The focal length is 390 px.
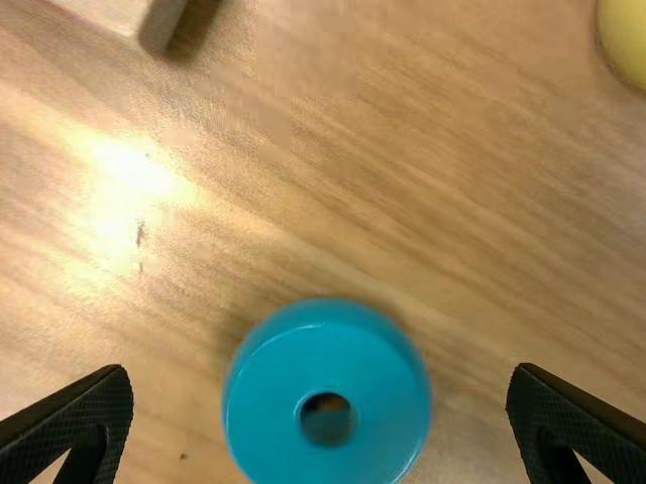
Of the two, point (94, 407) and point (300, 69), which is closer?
point (94, 407)

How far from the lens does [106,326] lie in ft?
0.418

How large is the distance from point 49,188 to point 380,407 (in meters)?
0.120

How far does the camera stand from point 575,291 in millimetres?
123

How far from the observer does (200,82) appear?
0.117 metres

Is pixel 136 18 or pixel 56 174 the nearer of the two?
pixel 136 18

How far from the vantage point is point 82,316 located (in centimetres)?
12.7

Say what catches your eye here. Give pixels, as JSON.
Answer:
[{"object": "light blue ring", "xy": [261, 414]}]

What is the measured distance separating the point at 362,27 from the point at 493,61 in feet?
0.131

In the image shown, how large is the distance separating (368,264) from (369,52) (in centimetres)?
6.4

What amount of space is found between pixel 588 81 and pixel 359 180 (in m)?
0.074

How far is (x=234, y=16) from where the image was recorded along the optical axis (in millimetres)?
115

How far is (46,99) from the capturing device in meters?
0.119

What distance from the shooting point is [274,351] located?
10.5cm

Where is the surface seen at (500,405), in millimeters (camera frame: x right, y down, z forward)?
(61, 54, 129)

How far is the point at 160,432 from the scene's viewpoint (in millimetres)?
132

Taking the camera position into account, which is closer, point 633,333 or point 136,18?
point 136,18

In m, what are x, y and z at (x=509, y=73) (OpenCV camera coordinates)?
(0.057, -0.051, 0.115)
